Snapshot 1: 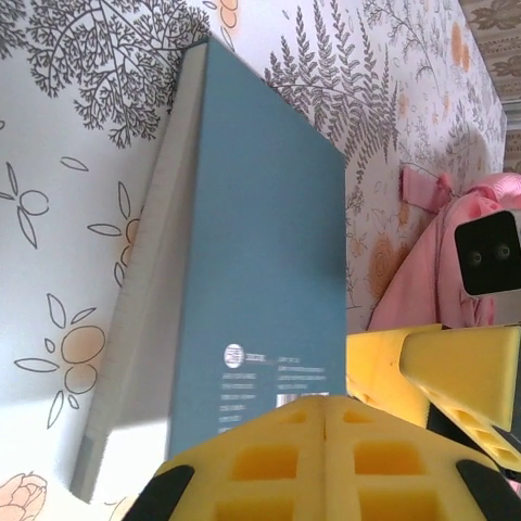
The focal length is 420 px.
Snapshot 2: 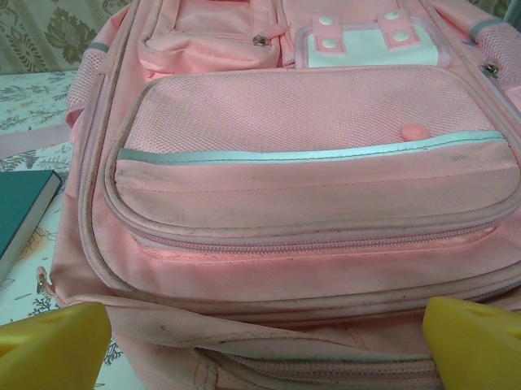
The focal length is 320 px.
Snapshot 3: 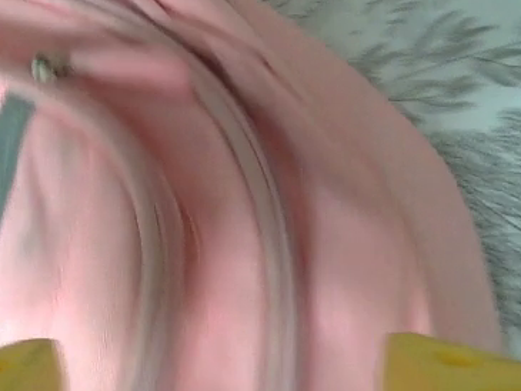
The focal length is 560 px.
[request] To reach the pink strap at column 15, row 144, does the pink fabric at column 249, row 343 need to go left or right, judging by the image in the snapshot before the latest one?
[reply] Left.
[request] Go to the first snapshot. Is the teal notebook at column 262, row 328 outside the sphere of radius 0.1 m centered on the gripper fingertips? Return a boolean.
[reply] False
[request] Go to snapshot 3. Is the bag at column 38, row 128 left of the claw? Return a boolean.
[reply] True
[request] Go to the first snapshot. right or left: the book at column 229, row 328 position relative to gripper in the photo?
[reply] Left.
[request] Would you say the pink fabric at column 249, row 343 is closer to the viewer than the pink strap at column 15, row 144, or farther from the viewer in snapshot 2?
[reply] Closer.
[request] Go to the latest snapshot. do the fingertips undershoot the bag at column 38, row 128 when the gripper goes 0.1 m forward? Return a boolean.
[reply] False
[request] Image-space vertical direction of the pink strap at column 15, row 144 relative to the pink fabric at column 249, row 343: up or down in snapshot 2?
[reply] Up.
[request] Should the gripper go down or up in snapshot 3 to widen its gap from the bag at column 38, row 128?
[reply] Down.
